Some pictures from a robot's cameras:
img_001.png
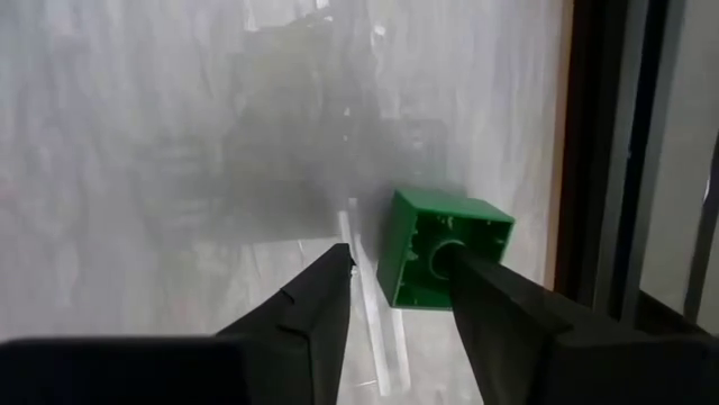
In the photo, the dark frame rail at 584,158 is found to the right of the gripper.
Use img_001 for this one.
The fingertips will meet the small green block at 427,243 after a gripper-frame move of 0.01 m to the right, 0.01 m up and 0.01 m forward.
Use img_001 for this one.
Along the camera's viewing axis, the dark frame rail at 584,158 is 0.13 m out.
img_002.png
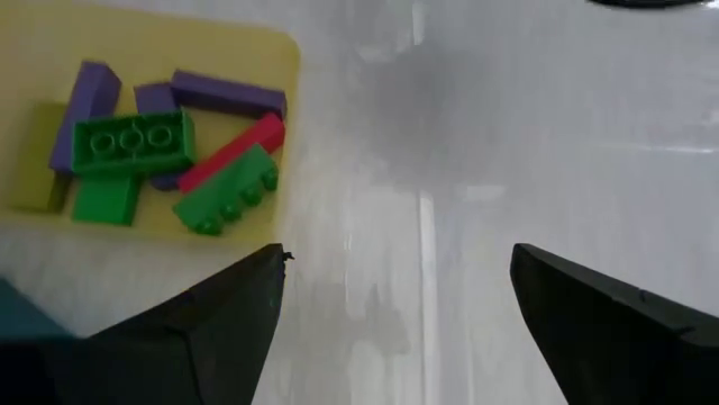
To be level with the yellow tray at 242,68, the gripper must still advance 0.21 m.
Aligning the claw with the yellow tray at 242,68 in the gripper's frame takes 0.10 m to the left and 0.05 m up.
